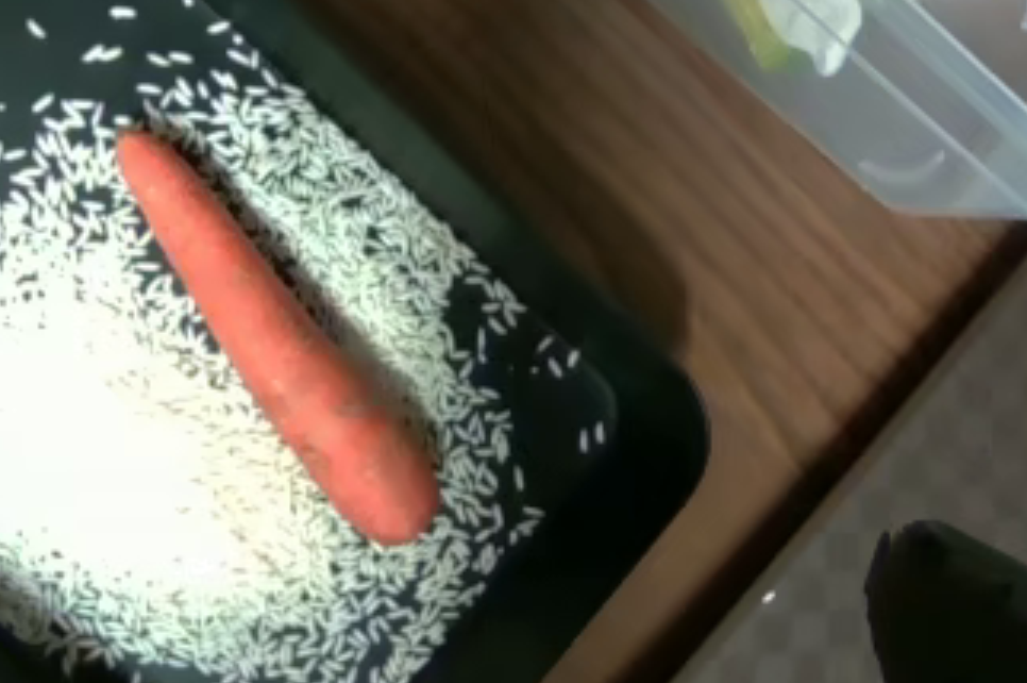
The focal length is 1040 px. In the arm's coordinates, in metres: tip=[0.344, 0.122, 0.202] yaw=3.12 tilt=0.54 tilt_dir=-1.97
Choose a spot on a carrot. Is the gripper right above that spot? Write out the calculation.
Carrot: pixel (333, 416)
Spot straight below the gripper: (230, 366)
Error right in the picture ≈ 0.026 m
Error up in the picture ≈ -0.012 m
Picture right, in the arm's axes = (cos(yaw), sin(yaw)) = (cos(3.12), sin(3.12)) = (-1.000, 0.022)
Picture up, in the arm's axes = (-sin(yaw), cos(yaw)) = (-0.022, -1.000)
Move = error right × picture right + error up × picture up = 0.026 × (-1.000, 0.022) + (-0.012) × (-0.022, -1.000) = (-0.026, 0.013) m
Target = tip + move = (0.344, 0.122) + (-0.026, 0.013) = (0.318, 0.135) m
Distance to move = √((-0.026)² + 0.013²) = 0.029 m
Lined up (within 0.02 m)? 0.029 ≥ 0.02, so no
